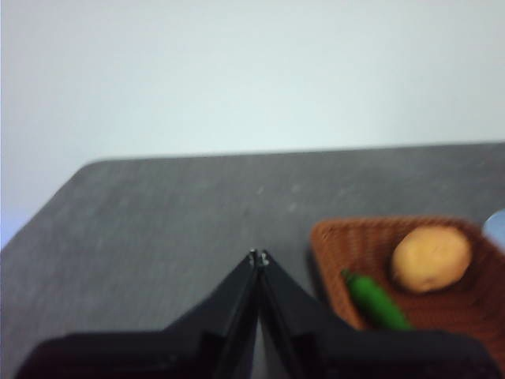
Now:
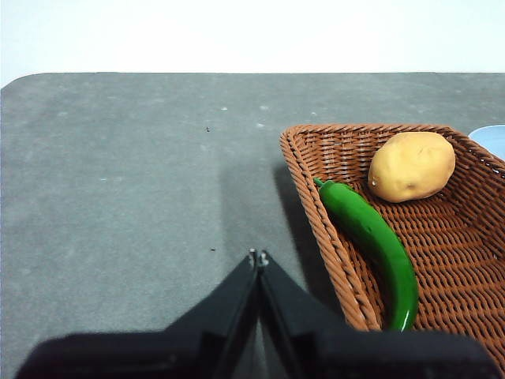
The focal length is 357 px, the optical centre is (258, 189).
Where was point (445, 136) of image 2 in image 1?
[460, 229]
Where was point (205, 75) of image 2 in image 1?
[242, 156]
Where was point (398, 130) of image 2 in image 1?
[417, 224]
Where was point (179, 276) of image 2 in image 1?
hidden
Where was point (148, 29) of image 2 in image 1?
[194, 121]
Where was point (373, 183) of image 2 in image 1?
[394, 275]
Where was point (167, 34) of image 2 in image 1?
[210, 124]
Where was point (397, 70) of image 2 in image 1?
[420, 144]
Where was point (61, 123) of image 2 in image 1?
[122, 211]
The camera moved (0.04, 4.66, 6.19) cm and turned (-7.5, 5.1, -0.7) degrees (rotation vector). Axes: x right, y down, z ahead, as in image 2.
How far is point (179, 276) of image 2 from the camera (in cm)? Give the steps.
Match in image 1: hidden, so can't triangulate
Depth by eye ≈ 27.0 cm
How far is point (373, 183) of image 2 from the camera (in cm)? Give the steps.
Match in image 1: (394, 275)
Lens distortion: small
Without the rotation = (394, 275) rotated by (7.5, -5.1, 0.7) degrees = (355, 226)
Parallax in y = 226 - 183 = 43 px
Pixels from centre = 226 - 189 = 37 px
Depth = (focal length · move down - pixels from centre · move ahead) / parallax = (357 · 4.66 - 37 · 6.19) / 43 = (1663.62 - 229.03) / 43 = 1434.59 / 43 = 33.4 cm
